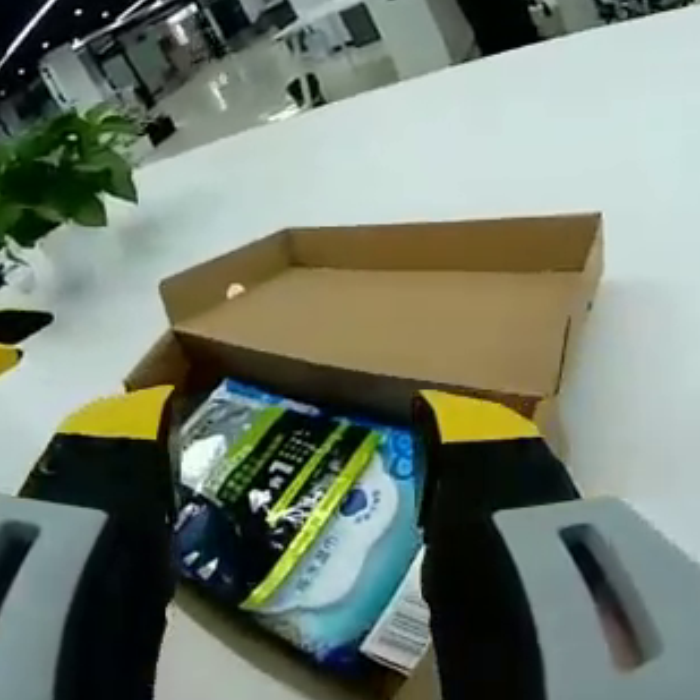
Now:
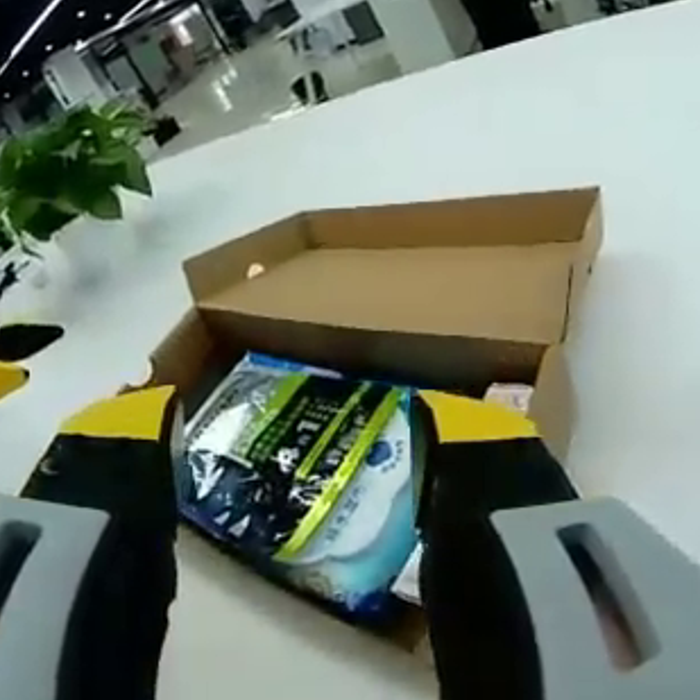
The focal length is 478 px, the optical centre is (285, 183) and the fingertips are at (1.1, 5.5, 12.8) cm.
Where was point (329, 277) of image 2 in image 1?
[314, 299]
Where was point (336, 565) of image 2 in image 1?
[306, 615]
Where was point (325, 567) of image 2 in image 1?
[295, 617]
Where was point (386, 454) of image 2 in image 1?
[361, 503]
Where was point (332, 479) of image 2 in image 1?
[303, 527]
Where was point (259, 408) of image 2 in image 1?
[232, 443]
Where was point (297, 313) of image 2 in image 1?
[276, 343]
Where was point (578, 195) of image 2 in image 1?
[579, 222]
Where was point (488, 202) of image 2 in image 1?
[485, 226]
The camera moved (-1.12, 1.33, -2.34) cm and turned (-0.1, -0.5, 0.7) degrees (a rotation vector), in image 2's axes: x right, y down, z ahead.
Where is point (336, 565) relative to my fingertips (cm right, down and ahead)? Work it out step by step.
Match in image 1: (306, 615)
Lens distortion: too large to triangulate
Estimated depth ~ 17.1 cm
Right of the camera ~ 2.4 cm
Down from the camera ~ 18.1 cm
From the fingertips = (right, down, depth) - fingertips = (2.4, 18.1, 17.1) - (1.1, 5.5, 12.8) = (1.3, 12.6, 4.3) cm
Between the fingers? no
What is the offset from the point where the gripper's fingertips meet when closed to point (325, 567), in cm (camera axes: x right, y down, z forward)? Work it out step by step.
Match in image 1: (295, 617)
Lens distortion: too large to triangulate
Estimated depth ~ 17.2 cm
Right of the camera ~ 1.9 cm
Down from the camera ~ 18.3 cm
From the fingertips = (right, down, depth) - fingertips = (1.9, 18.3, 17.2) - (1.1, 5.5, 12.8) = (0.8, 12.8, 4.4) cm
Between the fingers? no
